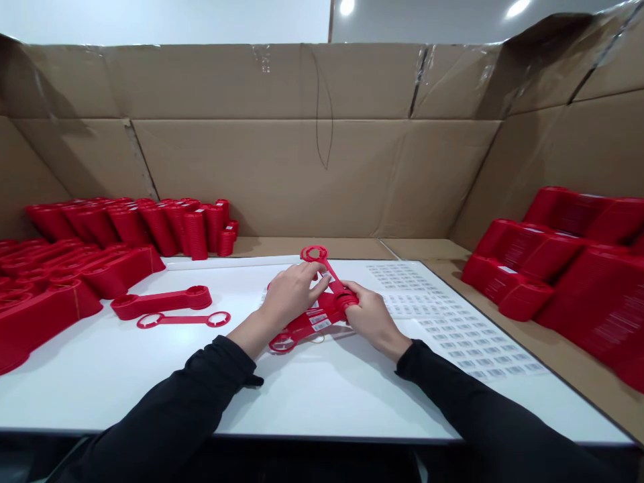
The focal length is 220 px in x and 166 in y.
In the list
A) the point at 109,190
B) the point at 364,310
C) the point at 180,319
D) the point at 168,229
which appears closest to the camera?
the point at 364,310

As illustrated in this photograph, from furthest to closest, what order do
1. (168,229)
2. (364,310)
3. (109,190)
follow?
(109,190), (168,229), (364,310)

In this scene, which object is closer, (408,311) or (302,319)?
(302,319)

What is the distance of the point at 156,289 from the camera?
0.415 metres

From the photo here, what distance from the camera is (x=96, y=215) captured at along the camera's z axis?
18.41 inches

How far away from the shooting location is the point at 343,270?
1.792 ft

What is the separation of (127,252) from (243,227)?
0.333 meters

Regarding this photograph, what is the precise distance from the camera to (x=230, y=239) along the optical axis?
0.561 metres

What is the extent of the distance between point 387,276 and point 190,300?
416 mm

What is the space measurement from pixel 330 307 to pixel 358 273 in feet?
0.745

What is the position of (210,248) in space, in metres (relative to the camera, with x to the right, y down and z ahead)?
(-0.316, 0.025, 0.577)

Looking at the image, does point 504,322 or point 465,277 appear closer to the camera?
point 504,322

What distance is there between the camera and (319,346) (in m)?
0.321

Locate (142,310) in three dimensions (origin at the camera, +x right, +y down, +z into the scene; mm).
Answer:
(-305, 158, 336)

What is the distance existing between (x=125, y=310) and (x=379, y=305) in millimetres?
406

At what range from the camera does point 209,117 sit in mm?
550

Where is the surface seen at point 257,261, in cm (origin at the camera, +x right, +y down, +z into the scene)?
(-17.5, 7.0, 56.6)

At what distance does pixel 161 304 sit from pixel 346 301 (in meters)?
0.311

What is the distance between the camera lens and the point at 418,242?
1210mm

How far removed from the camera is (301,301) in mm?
299

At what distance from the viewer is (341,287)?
347 millimetres

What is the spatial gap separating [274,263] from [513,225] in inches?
20.38
